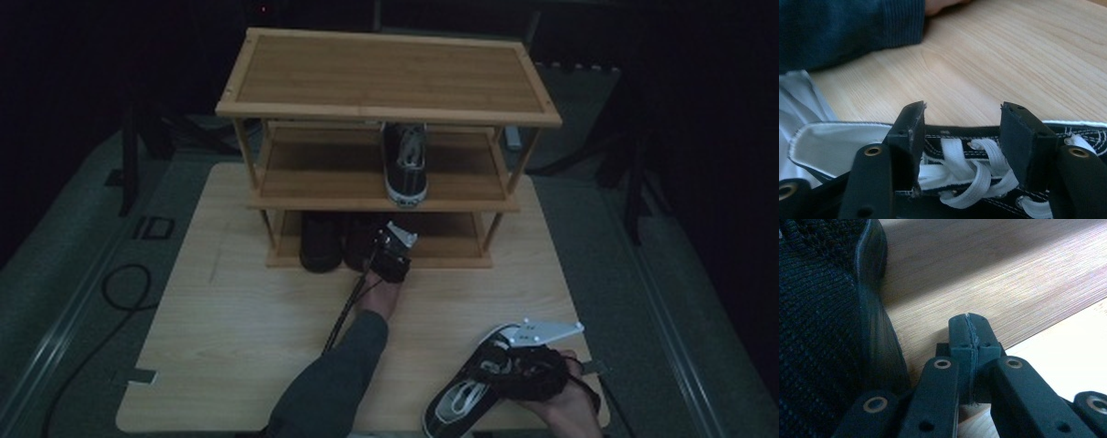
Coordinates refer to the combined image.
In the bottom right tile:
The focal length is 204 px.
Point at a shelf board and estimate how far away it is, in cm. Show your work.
Location: (1010, 274)
Edge pixels: (883, 296), (1105, 296)
Apparent size = 1105 − 883 = 222 px
True size ≈ 14.3 cm
Distance = focal length × true size / apparent size = 204 × 14.3 / 222 = 13.1 cm
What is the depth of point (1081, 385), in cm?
10.1
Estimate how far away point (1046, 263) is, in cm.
14.4
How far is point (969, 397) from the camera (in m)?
0.080
